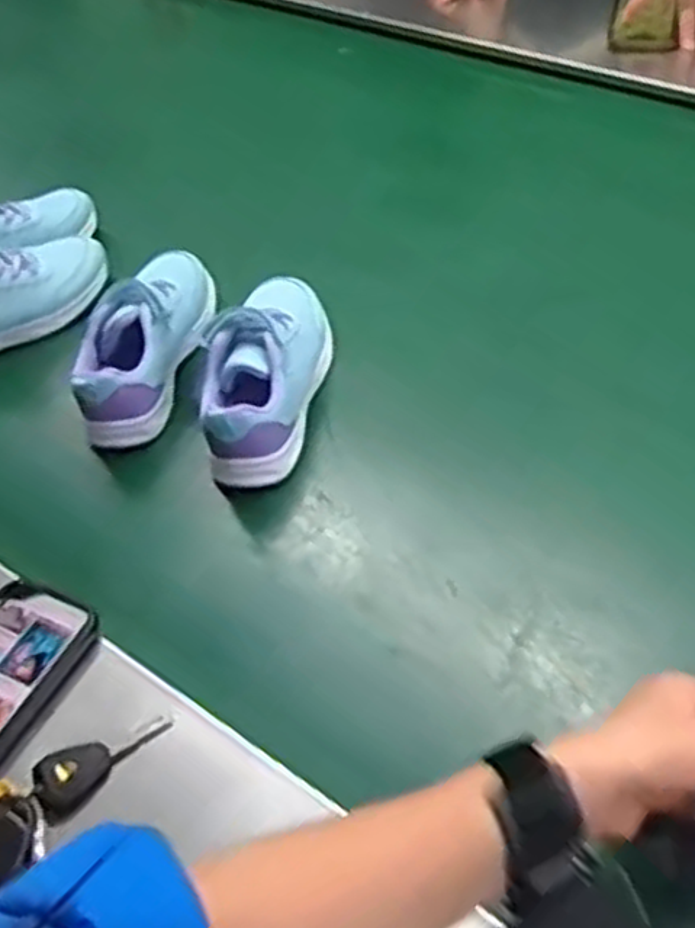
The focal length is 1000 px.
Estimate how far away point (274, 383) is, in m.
0.750
